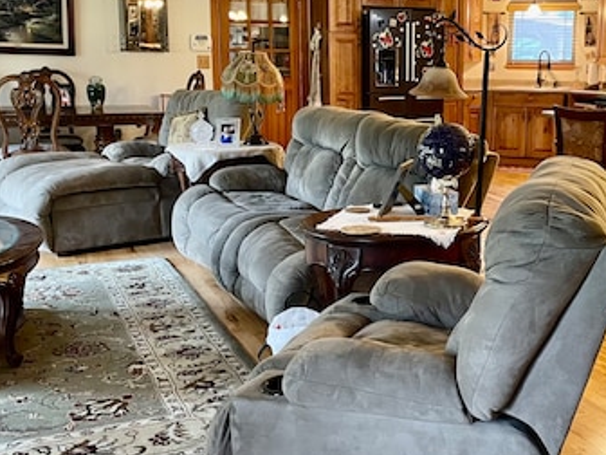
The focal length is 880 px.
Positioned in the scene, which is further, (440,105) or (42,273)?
(440,105)

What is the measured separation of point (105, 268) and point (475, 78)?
6052mm

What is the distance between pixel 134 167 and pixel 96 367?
242 centimetres

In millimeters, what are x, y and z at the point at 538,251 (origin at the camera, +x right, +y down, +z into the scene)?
(507, 53, 1857)

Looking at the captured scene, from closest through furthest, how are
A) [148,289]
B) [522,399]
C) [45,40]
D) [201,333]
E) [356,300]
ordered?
[522,399], [356,300], [201,333], [148,289], [45,40]

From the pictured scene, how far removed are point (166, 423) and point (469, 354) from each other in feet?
4.87

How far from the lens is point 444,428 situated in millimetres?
2031

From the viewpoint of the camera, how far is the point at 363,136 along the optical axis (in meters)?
4.46

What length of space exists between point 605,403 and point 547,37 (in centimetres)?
741

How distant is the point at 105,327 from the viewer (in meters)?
4.19

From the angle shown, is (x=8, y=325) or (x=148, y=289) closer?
(x=8, y=325)

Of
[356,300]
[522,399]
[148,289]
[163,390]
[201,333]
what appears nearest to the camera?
[522,399]

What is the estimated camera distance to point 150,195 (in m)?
5.90

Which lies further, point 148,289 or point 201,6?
point 201,6

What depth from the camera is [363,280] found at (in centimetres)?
325

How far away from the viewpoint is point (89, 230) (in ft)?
18.7

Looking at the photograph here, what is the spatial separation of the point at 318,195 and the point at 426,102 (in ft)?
15.5

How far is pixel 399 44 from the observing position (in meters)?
9.04

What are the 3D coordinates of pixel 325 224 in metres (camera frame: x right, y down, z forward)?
(0.09, -0.01, 3.33)

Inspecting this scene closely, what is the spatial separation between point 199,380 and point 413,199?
3.65ft

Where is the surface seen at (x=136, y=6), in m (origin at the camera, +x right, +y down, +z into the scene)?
(-1.59, -2.13, 8.70)

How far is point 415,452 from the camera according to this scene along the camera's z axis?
206 centimetres

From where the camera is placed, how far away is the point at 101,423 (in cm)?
314
